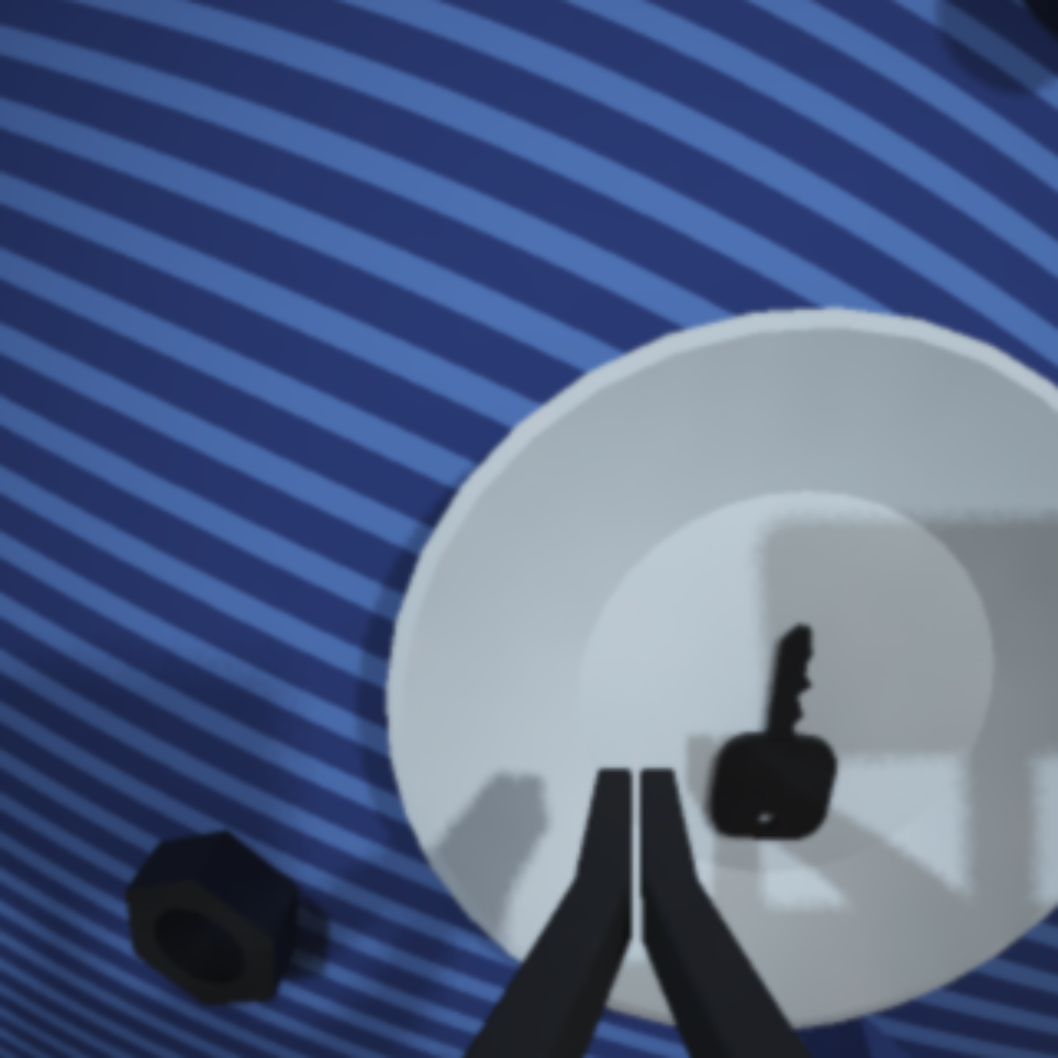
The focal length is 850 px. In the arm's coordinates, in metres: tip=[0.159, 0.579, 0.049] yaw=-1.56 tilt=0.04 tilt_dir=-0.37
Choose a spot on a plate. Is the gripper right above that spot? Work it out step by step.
Plate: at (687, 598)
Where the gripper would land: (631, 671)
Offset right in the picture ≈ 0.010 m
Offset up in the picture ≈ 0.015 m
Picture right, in the arm's axes = (cos(yaw), sin(yaw)) = (cos(-1.56), sin(-1.56)) = (0.011, -1.000)
Picture up, in the arm's axes = (-sin(yaw), cos(yaw)) = (1.000, 0.011)
Move = offset right * picture right + offset up * picture up = 0.010 * (0.011, -1.000) + 0.015 * (1.000, 0.011) = (0.015, -0.010) m
New position = tip + move = (0.159, 0.579) + (0.015, -0.010) = (0.174, 0.569) m
Distance to move = sqrt(0.015^2 + (-0.010)^2) = 0.018 m
Lined up (within 0.02 m)? 0.018 < 0.02, so yes
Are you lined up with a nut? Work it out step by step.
Nut: at (225, 894)
Where the gripper would land: (631, 671)
Offset right in the picture ≈ -0.092 m
Offset up in the picture ≈ -0.049 m
Picture right, in the arm's axes = (cos(yaw), sin(yaw)) = (cos(-1.56), sin(-1.56)) = (0.011, -1.000)
Picture up, in the arm's axes = (-sin(yaw), cos(yaw)) = (1.000, 0.011)
Move = offset right * picture right + offset up * picture up = -0.092 * (0.011, -1.000) + (-0.049) * (1.000, 0.011) = (-0.050, 0.091) m
New position = tip + move = (0.159, 0.579) + (-0.050, 0.091) = (0.109, 0.670) m
Distance to move = sqrt((-0.050)^2 + 0.091^2) = 0.104 m
Lined up (within 0.02 m)? 0.104 >= 0.02, so no
